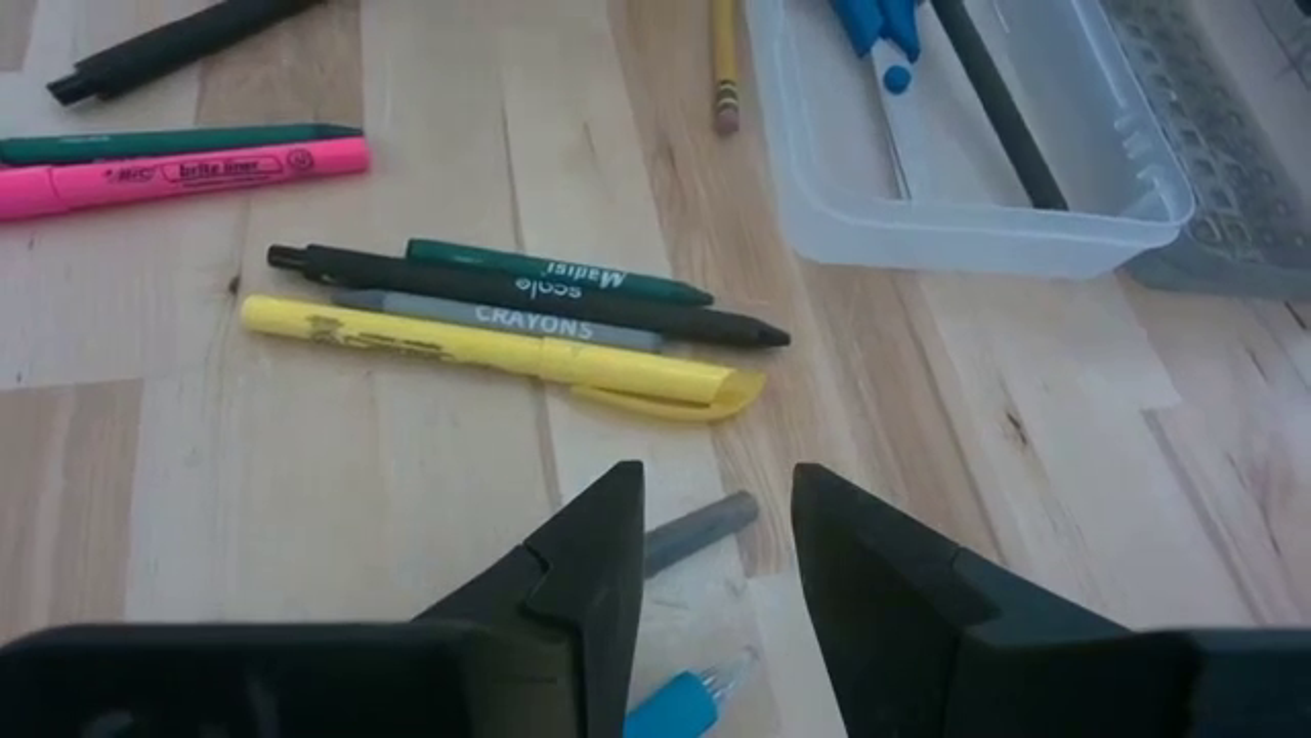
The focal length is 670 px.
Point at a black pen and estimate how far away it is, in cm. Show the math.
Pixel: (339, 267)
Edges: (267, 256), (789, 337)
Apparent size = sqrt((789 - 267)^2 + (337 - 256)^2) = 528 px
Physical size: about 14.5 cm
Distance from the camera = focal length * physical size / apparent size = 670 * 14.5 / 528 = 18.4 cm
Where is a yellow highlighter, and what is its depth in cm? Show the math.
Pixel: (666, 388)
Edges: (242, 318), (750, 401)
Apparent size = sqrt((750 - 242)^2 + (401 - 318)^2) = 515 px
Physical size: about 13.3 cm
Distance from the camera = focal length * physical size / apparent size = 670 * 13.3 / 515 = 17.3 cm
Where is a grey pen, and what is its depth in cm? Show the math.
Pixel: (529, 324)
Edges: (335, 294), (661, 343)
Apparent size = sqrt((661 - 335)^2 + (343 - 294)^2) = 330 px
Physical size: about 8.8 cm
Distance from the camera = focal length * physical size / apparent size = 670 * 8.8 / 330 = 17.9 cm
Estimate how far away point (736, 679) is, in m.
0.16
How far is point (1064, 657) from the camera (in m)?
0.04
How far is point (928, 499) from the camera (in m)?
0.19
